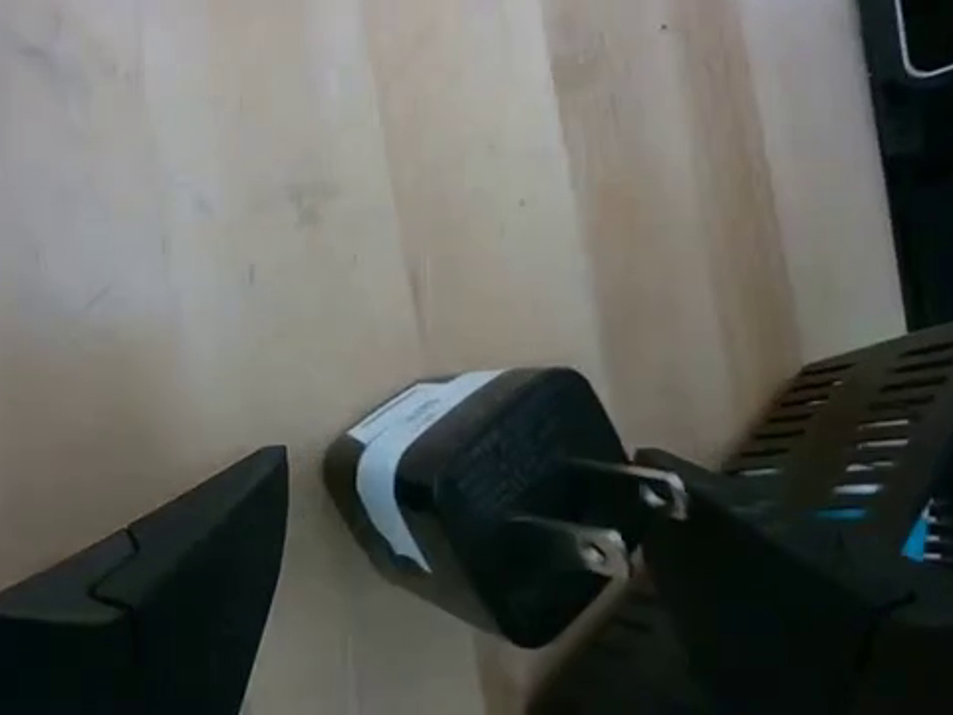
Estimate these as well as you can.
Prompt: How far left or right of the fingertips is the black plug adapter seen at x=489, y=495? Give it in millimetres.
Response: right: 2 millimetres

Prompt: Do I correct left or right to get aligned with the prongs seen at x=650, y=493?
[A] left
[B] right
Response: B

